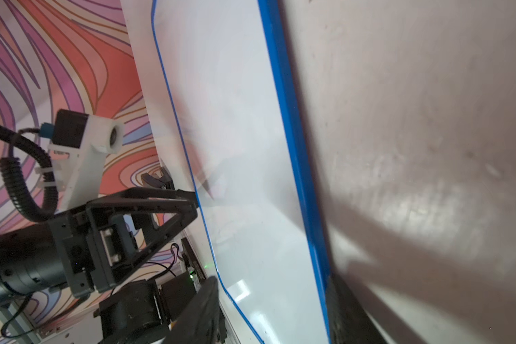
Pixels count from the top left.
Input: find the forward offset of the blue-rimmed whiteboard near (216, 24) from the fingertips along the tool axis
Output: 73 mm.
Input: What lateral offset do the fingertips have to make up to be aligned with the blue-rimmed whiteboard?
Output: Left: 32 mm.
Input: Where is the blue-rimmed whiteboard vertically relative to where my hand is pointing, in the wrist camera image?
Output: Up: 92 mm.
